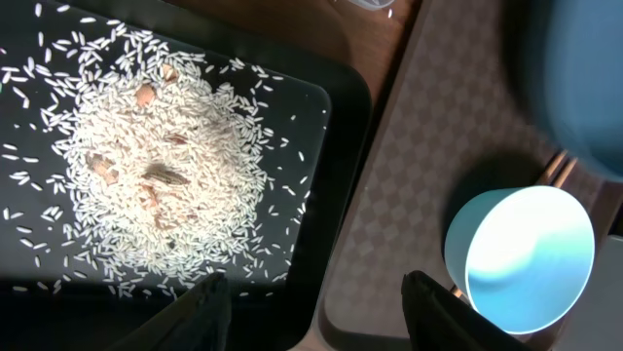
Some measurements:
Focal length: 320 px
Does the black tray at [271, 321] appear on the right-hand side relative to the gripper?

no

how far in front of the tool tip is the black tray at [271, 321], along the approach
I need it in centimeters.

8.8

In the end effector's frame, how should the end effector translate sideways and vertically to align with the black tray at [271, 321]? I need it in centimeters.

left: 3.0, down: 12.2

